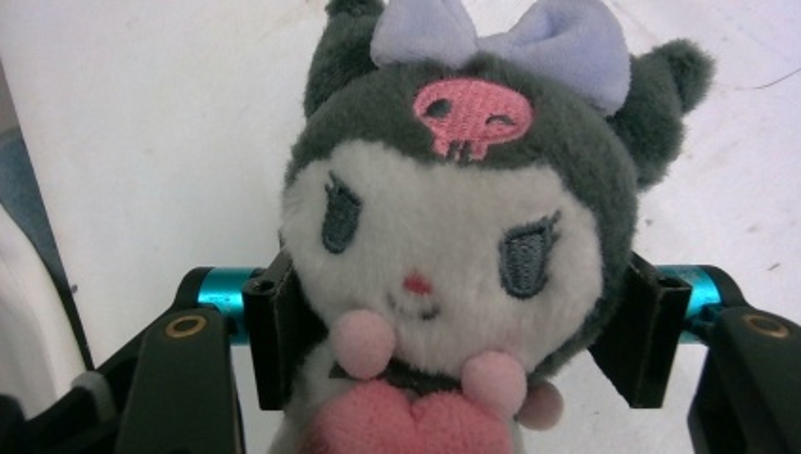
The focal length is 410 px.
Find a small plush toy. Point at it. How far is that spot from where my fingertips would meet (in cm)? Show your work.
Where the fingertips would meet: pixel (432, 250), depth ≈ 11.2 cm
Small plush toy: pixel (482, 148), depth ≈ 6.4 cm
Forward = object depth - fingertip depth = 6.4 - 11.2 = -4.8 cm
Right of the fingertips ≈ 0.4 cm
Down from the fingertips ≈ -1.9 cm
Total distance = sqrt(forward^2 + right^2 + down^2) = sqrt((-4.8)^2 + 0.4^2 + (-1.9)^2) = 5.2 cm
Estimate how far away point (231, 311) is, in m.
0.075
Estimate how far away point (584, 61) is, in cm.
6.9
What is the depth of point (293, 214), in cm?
7.4
